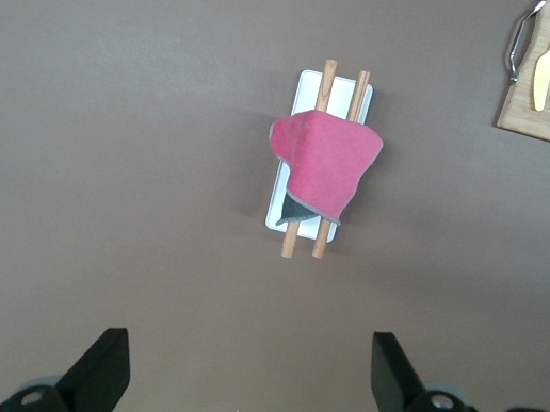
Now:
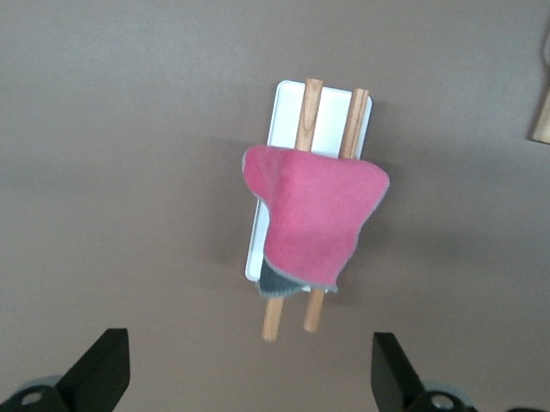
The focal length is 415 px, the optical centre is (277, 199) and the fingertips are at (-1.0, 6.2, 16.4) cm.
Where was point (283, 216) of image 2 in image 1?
[303, 157]
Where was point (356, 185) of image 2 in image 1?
[358, 142]
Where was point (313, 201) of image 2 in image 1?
[326, 149]
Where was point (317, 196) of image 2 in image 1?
[329, 145]
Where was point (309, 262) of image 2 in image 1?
[321, 195]
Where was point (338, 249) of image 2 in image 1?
[342, 190]
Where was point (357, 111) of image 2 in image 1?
[361, 87]
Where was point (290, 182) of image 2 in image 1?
[310, 132]
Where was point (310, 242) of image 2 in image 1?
[322, 179]
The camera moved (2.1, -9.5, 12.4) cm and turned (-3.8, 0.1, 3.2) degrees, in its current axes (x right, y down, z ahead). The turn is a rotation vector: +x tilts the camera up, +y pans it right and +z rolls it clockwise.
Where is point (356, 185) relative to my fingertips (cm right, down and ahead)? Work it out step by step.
Same point in image 1: (358, 142)
Lens distortion: small
With the camera's turn undone = (358, 142) rotated by (3.8, -0.1, -3.2) degrees = (354, 109)
Parallax in y = 109 - 185 = -76 px
Pixels from centre = 109 - 199 = -90 px
Depth = (focal length × move down - pixels from centre × move ahead) / parallax = (415 × (-9.5) - (-90) × 12.4) / (-76) = (-3942.5 - (-1116)) / (-76) = -2826.5 / (-76) = 37.2 cm
Right of the camera = (x - centre x) × depth / focal length = (356 - 277) × 37.2 / 415 = 7.1 cm
Down from the camera = (y - centre y) × depth / focal length = (185 - 199) × 37.2 / 415 = -1.3 cm
Offset = (right, down, depth) - fingertips = (7.1, -1.3, 37.2) - (-1.0, 6.2, 16.4) = (8.1, -7.5, 20.8) cm
Between the fingers? no
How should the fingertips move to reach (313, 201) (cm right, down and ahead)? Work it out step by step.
Same point in image 1: (326, 149)
Lens distortion: small
With the camera's turn undone = (326, 149) rotated by (3.8, -0.1, -3.2) degrees = (322, 118)
Parallax in y = 118 - 201 = -83 px
Pixels from centre = 118 - 199 = -81 px
Depth = (focal length × move down - pixels from centre × move ahead) / parallax = (415 × (-9.5) - (-81) × 12.4) / (-83) = (-3942.5 - (-1004.4)) / (-83) = -2938.1 / (-83) = 35.4 cm
Right of the camera = (x - centre x) × depth / focal length = (313 - 277) × 35.4 / 415 = 3.1 cm
Down from the camera = (y - centre y) × depth / focal length = (201 - 199) × 35.4 / 415 = 0.2 cm
Offset = (right, down, depth) - fingertips = (3.1, 0.2, 35.4) - (-1.0, 6.2, 16.4) = (4.1, -6.0, 19.0) cm
Between the fingers? no
